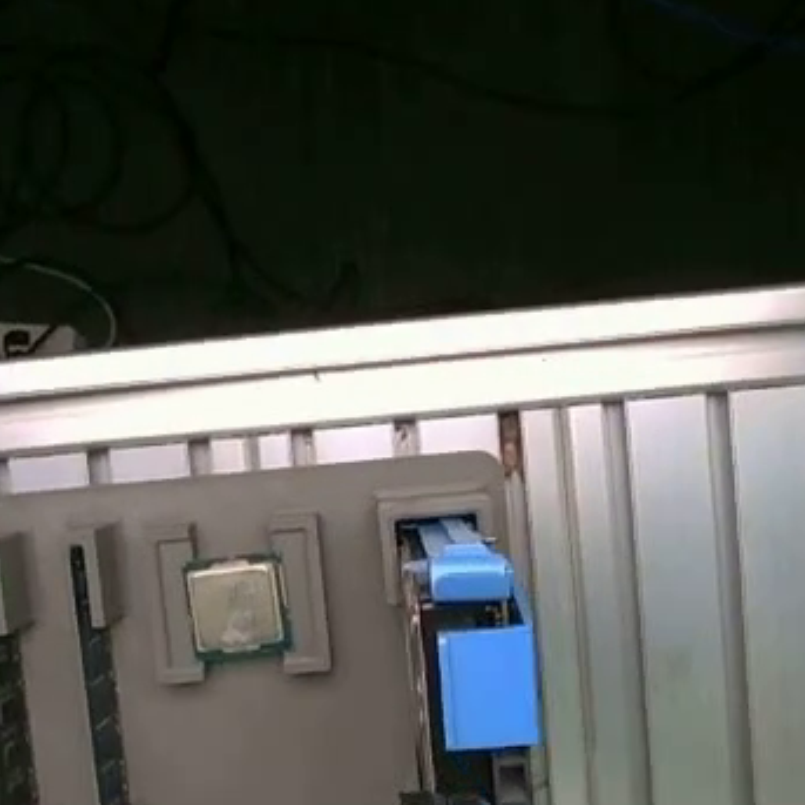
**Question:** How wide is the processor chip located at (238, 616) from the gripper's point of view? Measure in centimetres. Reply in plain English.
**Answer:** For the processor chip located at (238, 616), the width is 3.5 centimeters.

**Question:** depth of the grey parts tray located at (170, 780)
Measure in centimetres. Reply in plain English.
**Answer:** Seen from the camera, the grey parts tray located at (170, 780) lies at a depth of 36.1 centimeters.

